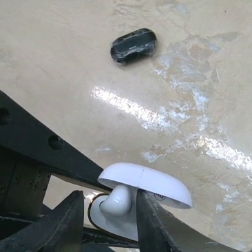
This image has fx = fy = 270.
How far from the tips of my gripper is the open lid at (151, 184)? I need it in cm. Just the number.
2.6
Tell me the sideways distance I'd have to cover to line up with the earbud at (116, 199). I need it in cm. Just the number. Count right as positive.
0.4
